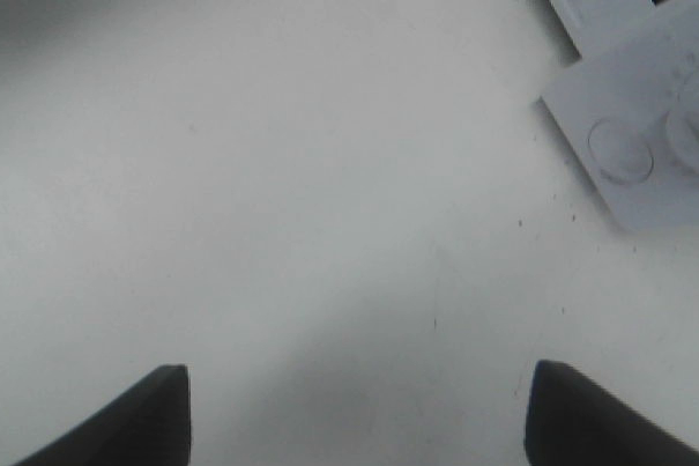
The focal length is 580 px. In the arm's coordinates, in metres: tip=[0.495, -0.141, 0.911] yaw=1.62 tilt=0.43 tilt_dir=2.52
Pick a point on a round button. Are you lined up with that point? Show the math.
Round button: at (621, 150)
Going straight down, the gripper lands at: (258, 310)
Offset right in the image ~ 0.174 m
Offset up in the image ~ 0.079 m
Image right, in the arm's axes = (cos(yaw), sin(yaw)) = (cos(1.62), sin(1.62)) = (-0.049, 0.999)
Image up, in the arm's axes = (-sin(yaw), cos(yaw)) = (-0.999, -0.049)
Move = offset right * image right + offset up * image up = 0.174 * (-0.049, 0.999) + 0.079 * (-0.999, -0.049) = (-0.087, 0.170) m
New position = tip + move = (0.495, -0.141) + (-0.087, 0.170) = (0.408, 0.029) m
Distance to move = sqrt((-0.087)**2 + 0.170**2) = 0.191 m
Lined up (within 0.02 m)? 0.191 >= 0.02, so no
